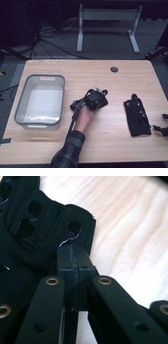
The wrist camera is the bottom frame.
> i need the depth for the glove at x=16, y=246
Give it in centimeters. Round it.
I'd say 10 cm.
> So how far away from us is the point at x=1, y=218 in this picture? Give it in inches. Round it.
Approximately 4 in.
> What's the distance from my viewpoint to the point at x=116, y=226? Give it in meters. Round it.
I'd say 0.14 m.
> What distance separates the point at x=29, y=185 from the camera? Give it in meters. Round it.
Close to 0.12 m.
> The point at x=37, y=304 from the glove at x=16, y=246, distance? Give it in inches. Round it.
About 2 in, straight-line.
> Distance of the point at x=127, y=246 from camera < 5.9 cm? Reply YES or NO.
NO
